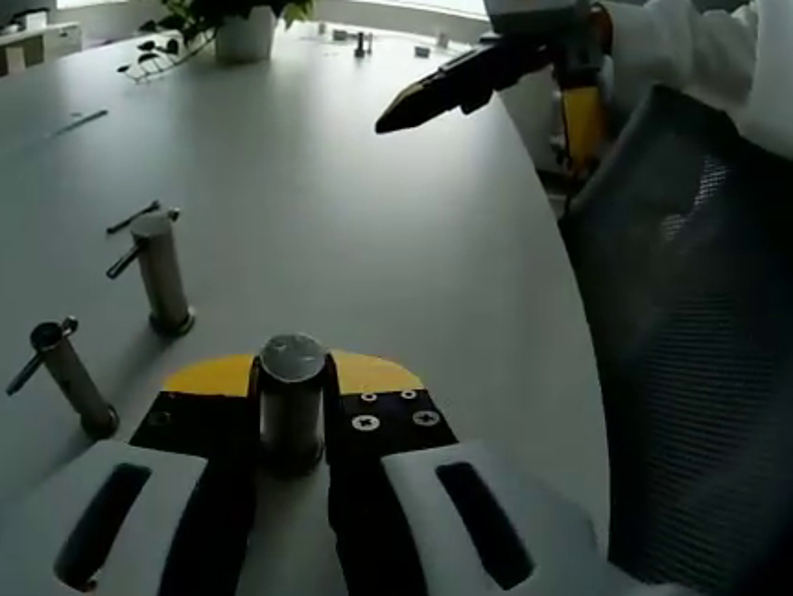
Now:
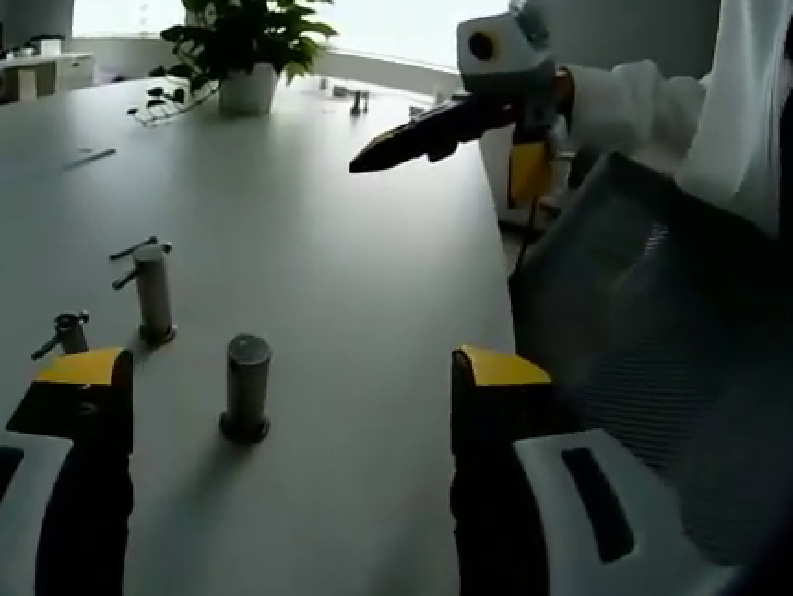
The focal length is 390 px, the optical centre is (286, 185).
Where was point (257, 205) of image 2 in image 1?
[270, 156]
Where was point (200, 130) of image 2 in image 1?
[196, 81]
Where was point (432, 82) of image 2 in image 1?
[432, 23]
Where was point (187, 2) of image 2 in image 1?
out of view
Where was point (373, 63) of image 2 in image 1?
[370, 7]
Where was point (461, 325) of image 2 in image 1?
[516, 281]
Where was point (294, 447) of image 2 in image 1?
hidden
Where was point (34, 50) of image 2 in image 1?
[19, 26]
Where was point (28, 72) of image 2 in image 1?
[15, 49]
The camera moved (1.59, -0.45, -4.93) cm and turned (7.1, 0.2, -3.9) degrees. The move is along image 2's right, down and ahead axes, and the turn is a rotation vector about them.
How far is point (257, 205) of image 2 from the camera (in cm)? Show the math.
Match in image 1: (270, 156)
Lens distortion: small
Corrected for the turn = (270, 156) rotated by (-7.1, -0.2, 3.9) degrees = (269, 203)
Shift in x = 269 − 257 = 12 px
Pixels from centre = 269 − 286 = -17 px
Depth = (focal length × move right − pixels from centre × move ahead) / shift = (390 × 1.59 − (-17) × (-4.93)) / 12 = (620.1 − 83.81) / 12 = 536.29 / 12 = 44.7 cm
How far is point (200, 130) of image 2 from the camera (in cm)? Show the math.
Match in image 1: (196, 81)
Lens distortion: small
Corrected for the turn = (196, 81) rotated by (-7.1, -0.2, 3.9) degrees = (202, 126)
Shift in y = 126 − 130 = -4 px, too small to triangulate
Depth by eye ≈ 74.0 cm
